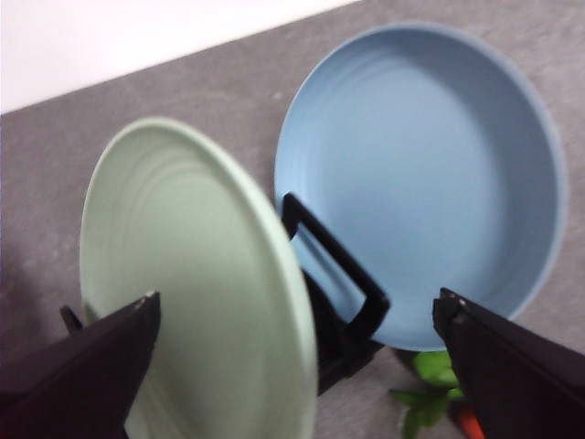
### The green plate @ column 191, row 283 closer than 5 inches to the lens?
No.

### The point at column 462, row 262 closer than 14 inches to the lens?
Yes.

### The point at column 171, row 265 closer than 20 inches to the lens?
Yes.

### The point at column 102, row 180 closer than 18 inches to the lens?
Yes.

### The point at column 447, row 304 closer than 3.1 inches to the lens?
No.

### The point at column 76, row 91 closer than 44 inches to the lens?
Yes.

